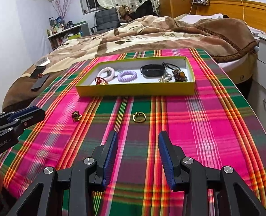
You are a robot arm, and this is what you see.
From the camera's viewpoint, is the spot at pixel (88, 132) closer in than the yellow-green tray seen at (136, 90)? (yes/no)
yes
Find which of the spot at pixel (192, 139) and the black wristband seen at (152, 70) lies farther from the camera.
In this photo, of the spot at pixel (192, 139) and the black wristband seen at (152, 70), the more distant one is the black wristband seen at (152, 70).
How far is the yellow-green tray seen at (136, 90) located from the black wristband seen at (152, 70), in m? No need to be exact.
Going straight from the yellow-green tray seen at (136, 90) to the black wristband seen at (152, 70) covers 0.09 metres.
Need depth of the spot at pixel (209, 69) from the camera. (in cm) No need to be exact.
From the viewpoint of this photo, the spot at pixel (209, 69) is 34 centimetres away.
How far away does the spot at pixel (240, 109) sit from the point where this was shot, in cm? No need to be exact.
The spot at pixel (240, 109) is at a depth of 21 centimetres.
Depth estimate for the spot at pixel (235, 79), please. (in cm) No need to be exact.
The range from the camera to the spot at pixel (235, 79) is 67 centimetres.
